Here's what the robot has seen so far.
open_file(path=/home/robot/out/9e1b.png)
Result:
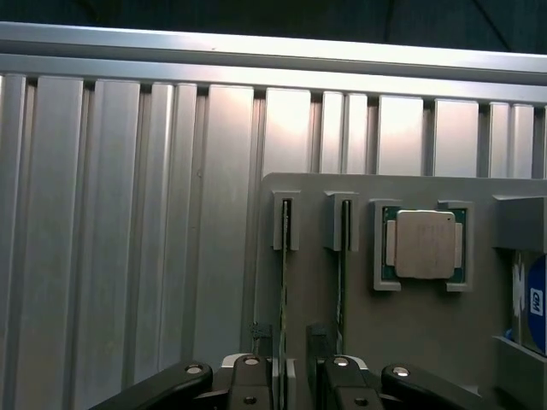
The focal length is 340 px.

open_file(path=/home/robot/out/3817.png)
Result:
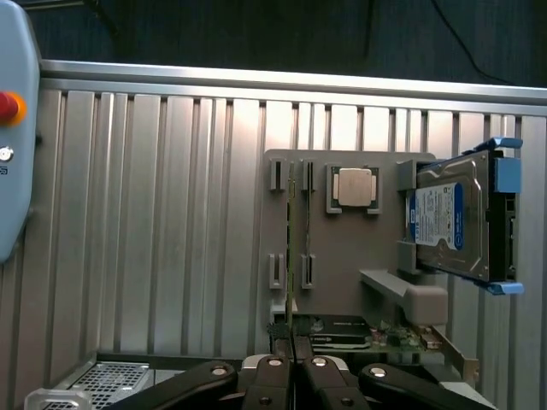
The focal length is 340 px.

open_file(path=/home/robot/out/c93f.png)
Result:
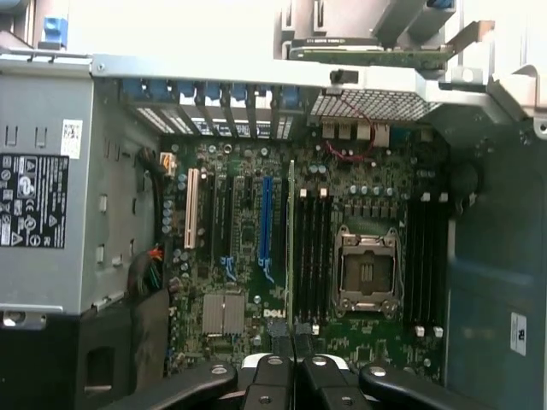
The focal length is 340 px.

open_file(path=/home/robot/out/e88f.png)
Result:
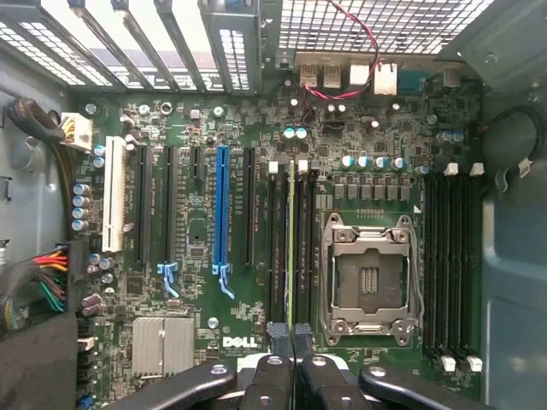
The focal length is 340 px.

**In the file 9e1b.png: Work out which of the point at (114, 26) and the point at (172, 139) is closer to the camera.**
point at (172, 139)

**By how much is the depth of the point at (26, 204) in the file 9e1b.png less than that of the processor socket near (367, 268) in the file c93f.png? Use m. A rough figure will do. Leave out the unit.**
0.15

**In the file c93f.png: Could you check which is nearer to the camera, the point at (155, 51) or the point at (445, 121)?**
point at (445, 121)

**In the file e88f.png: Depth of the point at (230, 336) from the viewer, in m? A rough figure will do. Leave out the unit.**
0.26

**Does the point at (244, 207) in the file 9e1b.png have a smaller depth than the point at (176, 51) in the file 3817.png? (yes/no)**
Yes.

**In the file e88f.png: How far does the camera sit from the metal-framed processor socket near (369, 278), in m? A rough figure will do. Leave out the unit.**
0.26

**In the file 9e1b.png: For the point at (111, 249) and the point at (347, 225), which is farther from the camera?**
point at (111, 249)

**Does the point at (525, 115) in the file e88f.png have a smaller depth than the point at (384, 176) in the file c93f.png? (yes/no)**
Yes.

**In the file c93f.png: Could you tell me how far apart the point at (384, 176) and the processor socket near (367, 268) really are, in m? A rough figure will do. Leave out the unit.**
0.11

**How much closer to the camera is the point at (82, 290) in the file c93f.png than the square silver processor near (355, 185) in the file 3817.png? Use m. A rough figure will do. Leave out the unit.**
0.16

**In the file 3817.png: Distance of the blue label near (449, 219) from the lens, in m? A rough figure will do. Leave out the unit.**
0.30

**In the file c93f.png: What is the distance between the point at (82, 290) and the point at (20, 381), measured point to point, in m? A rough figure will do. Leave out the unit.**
0.07

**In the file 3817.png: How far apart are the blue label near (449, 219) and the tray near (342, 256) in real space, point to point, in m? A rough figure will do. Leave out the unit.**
0.13

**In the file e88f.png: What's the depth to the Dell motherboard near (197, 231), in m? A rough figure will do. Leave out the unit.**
0.26

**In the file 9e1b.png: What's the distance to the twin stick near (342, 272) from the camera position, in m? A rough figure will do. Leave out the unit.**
0.20

